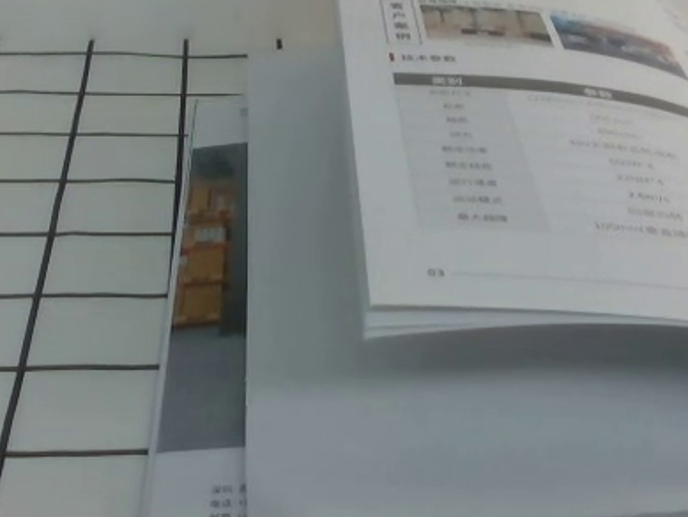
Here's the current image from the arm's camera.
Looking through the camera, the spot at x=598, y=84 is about 13.8 inches away.
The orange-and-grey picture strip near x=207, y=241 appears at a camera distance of 16.6 inches.
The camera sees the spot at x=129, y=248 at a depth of 16.6 inches.
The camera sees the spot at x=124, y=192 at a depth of 17.9 inches.
